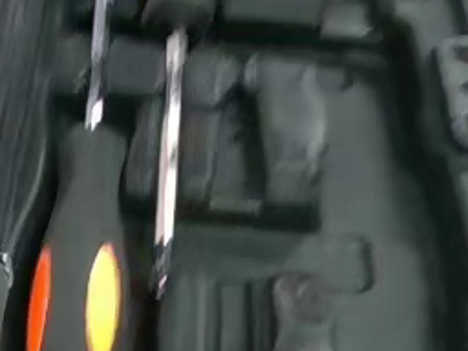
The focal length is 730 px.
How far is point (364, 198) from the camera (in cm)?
22.0
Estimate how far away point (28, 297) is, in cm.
18.0
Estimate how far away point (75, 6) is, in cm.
22.9
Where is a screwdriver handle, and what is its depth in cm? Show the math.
Location: (79, 322)
Edge pixels: (33, 282), (128, 282)
Span in the image = 128 - 33 = 95 px
Physical span ≈ 2.3 cm
Distance = focal length × physical span / span in the image = 730 × 2.3 / 95 = 17.7 cm
